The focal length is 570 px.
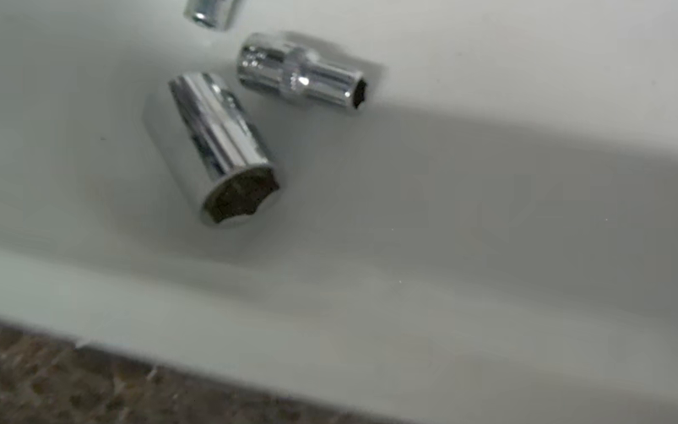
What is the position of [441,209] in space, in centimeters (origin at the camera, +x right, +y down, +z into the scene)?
(2.0, 0.0, 11.1)

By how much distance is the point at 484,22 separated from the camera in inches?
4.58

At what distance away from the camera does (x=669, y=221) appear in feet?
0.306

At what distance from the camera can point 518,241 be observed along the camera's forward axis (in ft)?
0.340

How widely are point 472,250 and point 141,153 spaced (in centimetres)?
7.2

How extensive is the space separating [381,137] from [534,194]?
0.110 feet

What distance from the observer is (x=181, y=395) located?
126 mm

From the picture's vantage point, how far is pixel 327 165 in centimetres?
12.2

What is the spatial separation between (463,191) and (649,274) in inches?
1.50

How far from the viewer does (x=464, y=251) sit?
0.107 metres

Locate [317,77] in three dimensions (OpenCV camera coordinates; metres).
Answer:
(-0.003, -0.026, 0.120)

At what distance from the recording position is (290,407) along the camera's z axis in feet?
0.383

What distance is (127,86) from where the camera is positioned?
0.137 m

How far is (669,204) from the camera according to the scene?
94 millimetres

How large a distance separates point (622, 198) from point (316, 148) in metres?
0.063

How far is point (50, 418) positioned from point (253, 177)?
61 millimetres

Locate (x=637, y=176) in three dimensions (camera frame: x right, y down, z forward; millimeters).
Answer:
(56, -6, 97)
